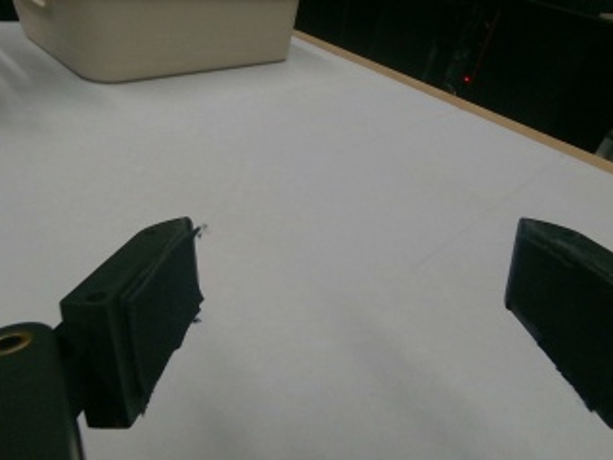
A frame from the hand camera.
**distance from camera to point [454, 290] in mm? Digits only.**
225

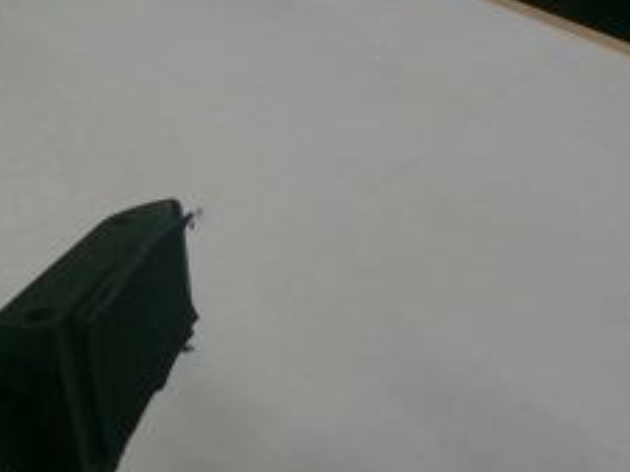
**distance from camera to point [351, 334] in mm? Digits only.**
178

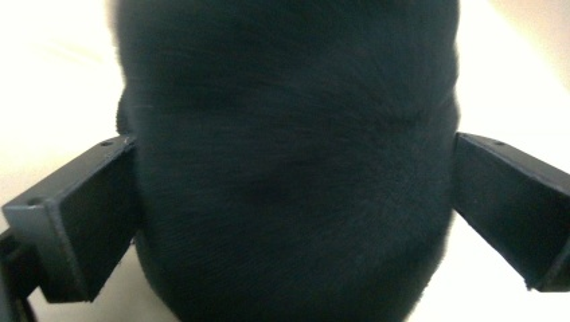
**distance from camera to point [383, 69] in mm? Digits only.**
86

